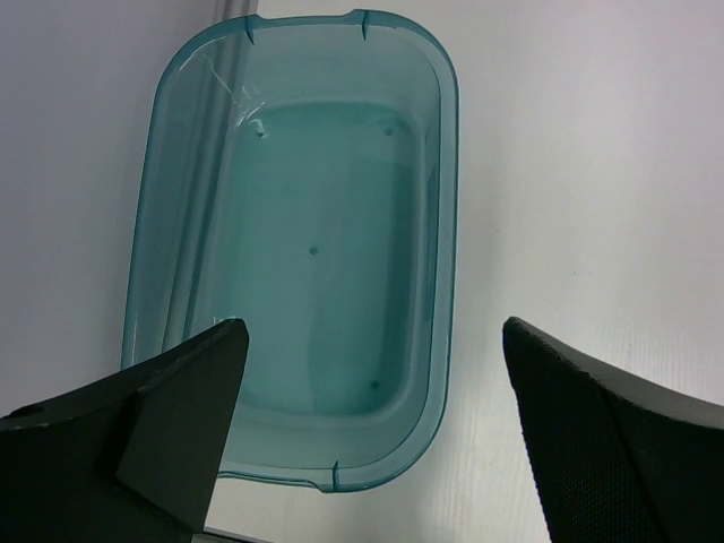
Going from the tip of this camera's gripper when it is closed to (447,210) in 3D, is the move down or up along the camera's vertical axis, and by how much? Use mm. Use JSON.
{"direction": "up", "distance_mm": 64}

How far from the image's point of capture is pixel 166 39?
0.468m

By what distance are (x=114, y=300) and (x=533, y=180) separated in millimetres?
417

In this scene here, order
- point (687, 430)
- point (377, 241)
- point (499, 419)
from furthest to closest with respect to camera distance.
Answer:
1. point (377, 241)
2. point (499, 419)
3. point (687, 430)

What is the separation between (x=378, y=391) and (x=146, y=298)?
0.210 metres

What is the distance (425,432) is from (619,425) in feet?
0.790

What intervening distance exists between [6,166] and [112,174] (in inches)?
5.22

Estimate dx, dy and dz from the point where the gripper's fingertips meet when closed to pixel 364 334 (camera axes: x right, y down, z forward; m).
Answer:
(-0.004, 0.037, 0.249)

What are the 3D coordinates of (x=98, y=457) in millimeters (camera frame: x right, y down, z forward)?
(-45, 31, 73)

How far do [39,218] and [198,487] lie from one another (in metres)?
0.479

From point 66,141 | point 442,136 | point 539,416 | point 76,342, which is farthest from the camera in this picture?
point 66,141

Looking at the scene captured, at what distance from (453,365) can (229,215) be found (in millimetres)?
254

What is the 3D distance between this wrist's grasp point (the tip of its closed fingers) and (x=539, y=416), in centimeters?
5.8

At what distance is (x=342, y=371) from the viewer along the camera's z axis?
1.302 feet

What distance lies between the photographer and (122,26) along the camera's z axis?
47.8cm

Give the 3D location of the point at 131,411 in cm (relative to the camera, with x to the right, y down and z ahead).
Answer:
(-4.4, 2.6, 8.2)

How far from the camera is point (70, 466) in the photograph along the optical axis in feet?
0.217

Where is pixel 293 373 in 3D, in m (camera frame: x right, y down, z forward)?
(-0.068, 0.093, 0.402)

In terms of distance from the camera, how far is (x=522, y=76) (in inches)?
16.06

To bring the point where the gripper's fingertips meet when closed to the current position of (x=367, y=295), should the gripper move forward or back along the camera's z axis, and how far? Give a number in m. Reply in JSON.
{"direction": "forward", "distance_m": 0.253}

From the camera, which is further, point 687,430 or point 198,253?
point 198,253

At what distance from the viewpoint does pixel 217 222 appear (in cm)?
42.9

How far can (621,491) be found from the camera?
7.7 cm

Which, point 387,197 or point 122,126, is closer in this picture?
point 387,197

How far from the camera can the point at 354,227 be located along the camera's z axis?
0.412 meters

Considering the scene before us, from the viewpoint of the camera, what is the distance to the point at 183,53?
1.200ft

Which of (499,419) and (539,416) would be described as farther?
(499,419)
